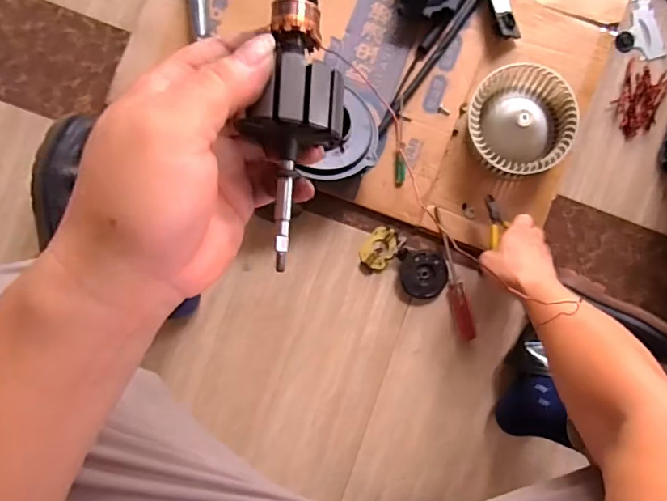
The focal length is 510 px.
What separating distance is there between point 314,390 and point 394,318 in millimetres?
155

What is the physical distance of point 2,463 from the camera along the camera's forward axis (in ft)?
0.75

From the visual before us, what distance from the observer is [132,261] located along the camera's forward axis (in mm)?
213

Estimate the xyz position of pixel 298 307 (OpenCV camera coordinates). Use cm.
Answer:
(-4.5, 8.4, 76.2)

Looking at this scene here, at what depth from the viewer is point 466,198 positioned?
0.73 metres

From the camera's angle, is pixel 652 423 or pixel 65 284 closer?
pixel 65 284

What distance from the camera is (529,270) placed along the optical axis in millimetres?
557

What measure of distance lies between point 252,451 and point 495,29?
690 millimetres

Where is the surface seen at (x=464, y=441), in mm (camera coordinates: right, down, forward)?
(198, 287, 735)

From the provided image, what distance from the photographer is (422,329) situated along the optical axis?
74.2cm

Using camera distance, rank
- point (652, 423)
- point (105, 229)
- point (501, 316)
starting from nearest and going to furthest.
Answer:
1. point (105, 229)
2. point (652, 423)
3. point (501, 316)

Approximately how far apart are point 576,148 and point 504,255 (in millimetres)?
277

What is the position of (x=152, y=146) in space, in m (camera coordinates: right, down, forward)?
(-0.063, -0.037, 0.201)

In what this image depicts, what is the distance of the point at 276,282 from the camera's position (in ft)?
2.52

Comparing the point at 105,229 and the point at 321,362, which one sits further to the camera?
the point at 321,362

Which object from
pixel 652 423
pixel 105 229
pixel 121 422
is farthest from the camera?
pixel 121 422

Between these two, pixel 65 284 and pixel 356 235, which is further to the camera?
pixel 356 235

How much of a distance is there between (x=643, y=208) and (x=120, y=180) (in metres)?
0.77

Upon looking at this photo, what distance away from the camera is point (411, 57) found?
0.75 metres

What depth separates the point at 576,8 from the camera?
28.06 inches

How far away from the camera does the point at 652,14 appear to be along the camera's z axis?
2.406ft

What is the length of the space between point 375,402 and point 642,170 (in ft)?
1.77

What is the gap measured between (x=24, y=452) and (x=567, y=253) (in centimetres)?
69.6
